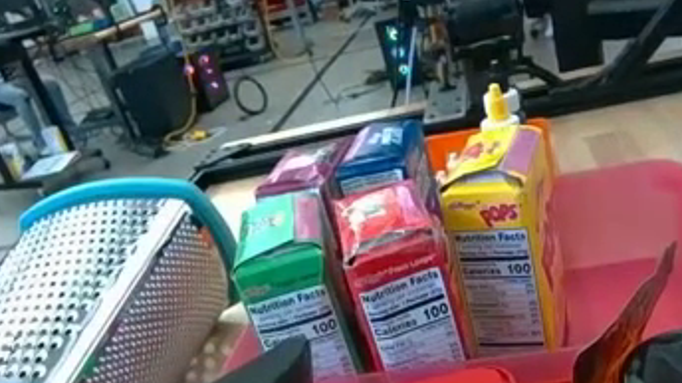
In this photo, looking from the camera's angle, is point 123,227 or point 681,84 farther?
point 681,84

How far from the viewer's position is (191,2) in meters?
4.251

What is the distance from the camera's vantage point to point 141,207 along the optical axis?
44.2 cm

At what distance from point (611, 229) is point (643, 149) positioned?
0.214 m

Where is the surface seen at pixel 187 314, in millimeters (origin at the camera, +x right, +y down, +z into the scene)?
(-100, 81, 431)

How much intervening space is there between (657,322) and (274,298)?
0.196 meters

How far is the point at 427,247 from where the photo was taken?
0.265 meters

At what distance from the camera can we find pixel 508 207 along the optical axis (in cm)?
30.9

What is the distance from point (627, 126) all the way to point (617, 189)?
0.829 feet

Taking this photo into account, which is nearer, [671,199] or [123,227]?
[671,199]

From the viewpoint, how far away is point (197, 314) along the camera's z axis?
0.441 m

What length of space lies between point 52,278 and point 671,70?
25.47 inches

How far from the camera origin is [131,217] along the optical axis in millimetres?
431

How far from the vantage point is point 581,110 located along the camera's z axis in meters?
0.691

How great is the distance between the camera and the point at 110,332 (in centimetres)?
35.6

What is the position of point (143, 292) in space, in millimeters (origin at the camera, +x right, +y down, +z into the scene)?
(-115, 60, 391)

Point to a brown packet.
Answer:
[615, 380]

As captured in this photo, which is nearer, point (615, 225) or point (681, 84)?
point (615, 225)
